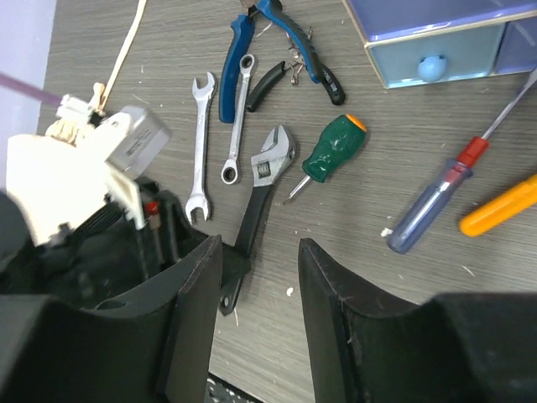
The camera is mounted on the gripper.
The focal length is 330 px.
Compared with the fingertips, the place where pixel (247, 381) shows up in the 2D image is lower.
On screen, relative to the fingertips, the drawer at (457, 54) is higher.
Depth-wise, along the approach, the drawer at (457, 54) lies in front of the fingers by 13.5 centimetres.
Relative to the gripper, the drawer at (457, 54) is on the right.
